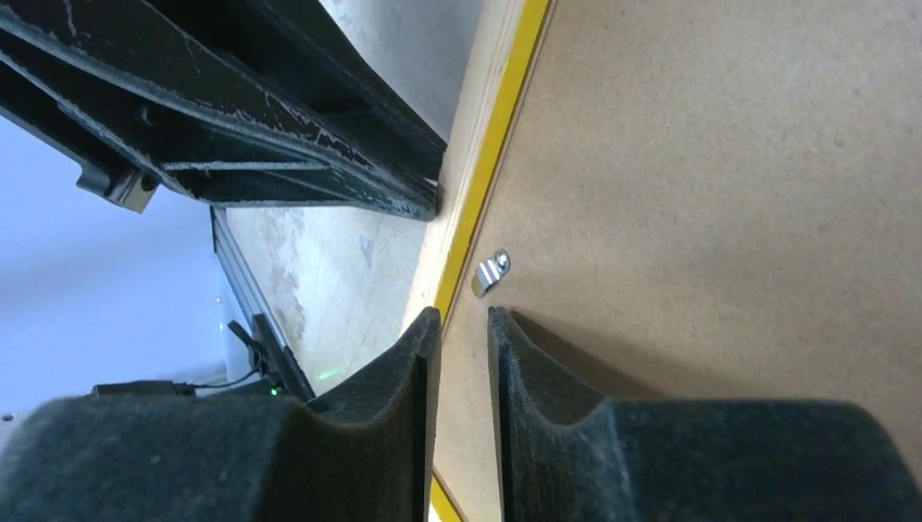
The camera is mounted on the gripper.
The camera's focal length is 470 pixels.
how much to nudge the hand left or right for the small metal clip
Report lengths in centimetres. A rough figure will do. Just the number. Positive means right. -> 1
